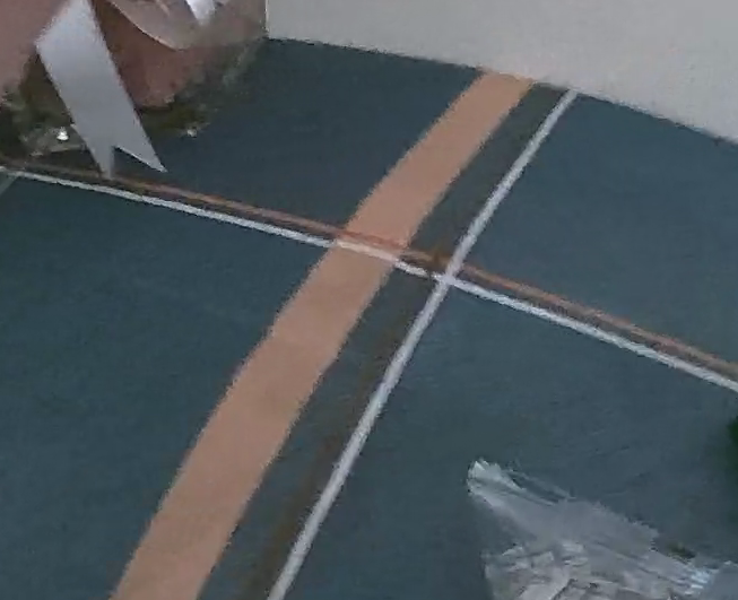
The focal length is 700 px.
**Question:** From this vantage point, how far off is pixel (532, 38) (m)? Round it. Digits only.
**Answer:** 0.33

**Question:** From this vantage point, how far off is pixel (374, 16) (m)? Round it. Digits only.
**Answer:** 0.36

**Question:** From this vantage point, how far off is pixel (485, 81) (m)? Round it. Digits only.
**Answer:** 0.34

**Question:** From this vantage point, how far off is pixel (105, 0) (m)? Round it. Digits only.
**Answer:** 0.23

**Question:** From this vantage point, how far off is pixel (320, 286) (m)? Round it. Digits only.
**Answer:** 0.24

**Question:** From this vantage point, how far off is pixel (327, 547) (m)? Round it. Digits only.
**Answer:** 0.18

